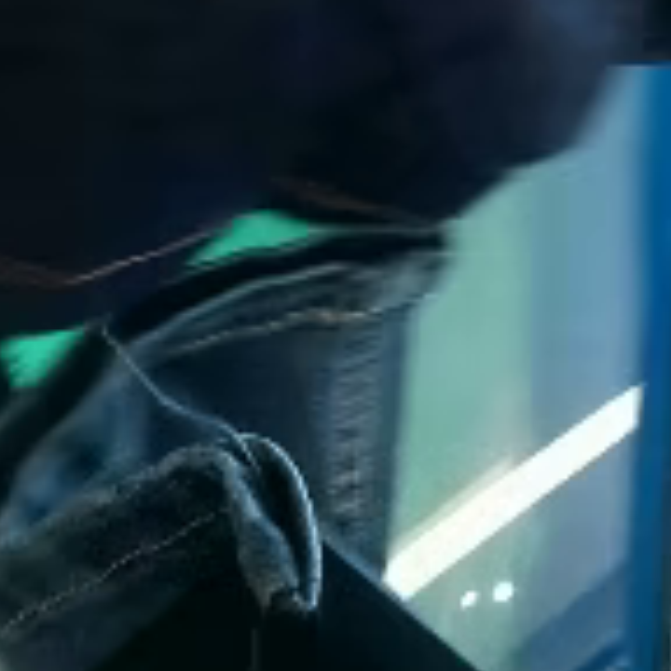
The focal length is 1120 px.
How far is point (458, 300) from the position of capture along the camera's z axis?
0.35 m

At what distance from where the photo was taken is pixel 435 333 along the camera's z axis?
1.122 feet

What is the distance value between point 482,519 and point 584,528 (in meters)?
0.06

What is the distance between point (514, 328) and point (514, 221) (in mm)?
35

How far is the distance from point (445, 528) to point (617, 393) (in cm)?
8.5

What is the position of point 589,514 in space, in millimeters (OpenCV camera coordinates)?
(92, 66, 411)

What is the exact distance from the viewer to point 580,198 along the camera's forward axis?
14.44 inches

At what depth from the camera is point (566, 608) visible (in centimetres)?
41.8

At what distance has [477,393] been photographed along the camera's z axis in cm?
36.0

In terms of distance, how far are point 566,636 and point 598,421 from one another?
86 millimetres

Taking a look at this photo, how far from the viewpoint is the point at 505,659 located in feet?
1.33

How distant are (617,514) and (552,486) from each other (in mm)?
42

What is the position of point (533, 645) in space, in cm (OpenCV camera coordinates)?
(7.3, 11.4, 41.2)

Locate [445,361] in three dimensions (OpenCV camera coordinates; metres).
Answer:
(0.034, 0.008, 0.348)

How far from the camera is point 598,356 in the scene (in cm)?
39.2

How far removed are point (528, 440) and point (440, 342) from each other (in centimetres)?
5.9

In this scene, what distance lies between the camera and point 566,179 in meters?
0.36

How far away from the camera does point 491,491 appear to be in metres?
0.38
